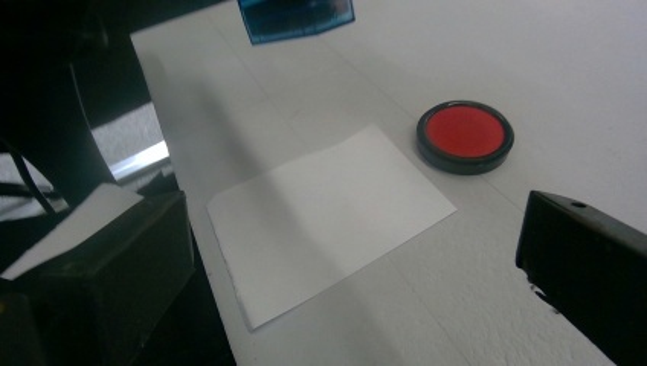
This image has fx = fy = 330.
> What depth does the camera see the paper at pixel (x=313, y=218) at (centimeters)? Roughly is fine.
23
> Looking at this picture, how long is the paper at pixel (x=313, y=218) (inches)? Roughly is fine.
6
